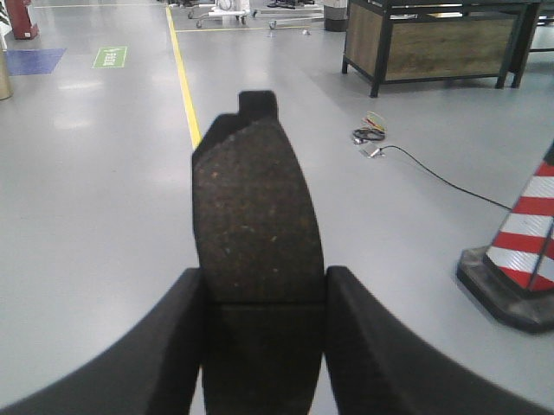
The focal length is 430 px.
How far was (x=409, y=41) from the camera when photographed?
2.962 m

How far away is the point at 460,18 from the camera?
9.687ft

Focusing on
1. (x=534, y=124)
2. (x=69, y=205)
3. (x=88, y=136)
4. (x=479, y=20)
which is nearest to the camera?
(x=69, y=205)

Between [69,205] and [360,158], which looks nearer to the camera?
[69,205]

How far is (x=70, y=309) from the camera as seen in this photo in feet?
4.562

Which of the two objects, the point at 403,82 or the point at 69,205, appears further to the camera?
the point at 403,82

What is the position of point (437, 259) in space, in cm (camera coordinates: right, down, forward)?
(64.7, 26.8, 162.5)

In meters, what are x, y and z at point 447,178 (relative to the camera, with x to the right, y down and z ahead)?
(0.902, -0.053, 2.146)

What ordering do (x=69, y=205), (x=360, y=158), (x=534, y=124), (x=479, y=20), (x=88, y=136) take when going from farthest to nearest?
1. (x=479, y=20)
2. (x=534, y=124)
3. (x=88, y=136)
4. (x=360, y=158)
5. (x=69, y=205)

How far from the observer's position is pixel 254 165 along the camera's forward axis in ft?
0.382

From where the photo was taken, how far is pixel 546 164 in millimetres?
1277

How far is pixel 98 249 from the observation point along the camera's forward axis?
64.79 inches

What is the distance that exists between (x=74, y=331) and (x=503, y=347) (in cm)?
130.2

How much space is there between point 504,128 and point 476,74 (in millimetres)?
744

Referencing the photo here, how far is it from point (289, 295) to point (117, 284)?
59.19 inches

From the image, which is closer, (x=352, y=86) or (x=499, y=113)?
(x=499, y=113)

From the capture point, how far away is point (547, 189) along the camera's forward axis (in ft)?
4.184

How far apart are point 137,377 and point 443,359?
2.09 inches

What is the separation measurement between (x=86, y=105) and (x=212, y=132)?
311.1 cm

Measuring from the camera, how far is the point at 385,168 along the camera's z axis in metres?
2.228

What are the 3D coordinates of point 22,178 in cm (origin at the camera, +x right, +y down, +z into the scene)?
(-119.2, -5.2, 210.6)

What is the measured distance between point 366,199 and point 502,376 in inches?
36.43

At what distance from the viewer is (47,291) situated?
4.789 ft
